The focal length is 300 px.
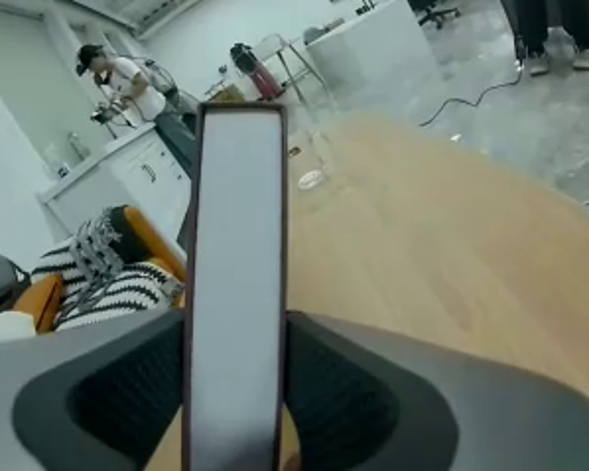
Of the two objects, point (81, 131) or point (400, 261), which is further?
point (81, 131)

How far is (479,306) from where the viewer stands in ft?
0.747

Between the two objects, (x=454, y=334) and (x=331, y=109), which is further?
(x=331, y=109)

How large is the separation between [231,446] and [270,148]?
0.360 ft

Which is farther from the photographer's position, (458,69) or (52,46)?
(52,46)

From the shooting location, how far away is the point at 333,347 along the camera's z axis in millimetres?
88

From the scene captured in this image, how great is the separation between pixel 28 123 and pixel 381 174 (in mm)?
2268

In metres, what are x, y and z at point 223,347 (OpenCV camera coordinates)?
(-0.024, 0.040, 0.103)

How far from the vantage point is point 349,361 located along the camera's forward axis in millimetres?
81

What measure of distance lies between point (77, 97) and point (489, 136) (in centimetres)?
318.4

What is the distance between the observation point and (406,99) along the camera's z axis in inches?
71.29

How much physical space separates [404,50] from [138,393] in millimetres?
3042

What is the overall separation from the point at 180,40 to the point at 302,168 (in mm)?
4610

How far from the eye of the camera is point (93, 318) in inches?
28.56

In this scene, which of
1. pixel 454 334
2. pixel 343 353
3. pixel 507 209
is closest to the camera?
pixel 343 353

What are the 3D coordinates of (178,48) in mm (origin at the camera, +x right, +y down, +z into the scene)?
(-1775, -2893, 3854)

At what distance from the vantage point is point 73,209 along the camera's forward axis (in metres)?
1.255

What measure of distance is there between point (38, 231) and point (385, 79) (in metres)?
2.719

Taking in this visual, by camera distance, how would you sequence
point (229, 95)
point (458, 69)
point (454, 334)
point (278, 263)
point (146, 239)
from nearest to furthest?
point (278, 263) → point (454, 334) → point (146, 239) → point (458, 69) → point (229, 95)

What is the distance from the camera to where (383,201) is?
1.322 feet

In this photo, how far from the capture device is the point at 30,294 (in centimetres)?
80.1

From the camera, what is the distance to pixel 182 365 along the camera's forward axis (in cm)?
10.2

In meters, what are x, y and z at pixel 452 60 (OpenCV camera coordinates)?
(1.221, -1.223, 1.907)
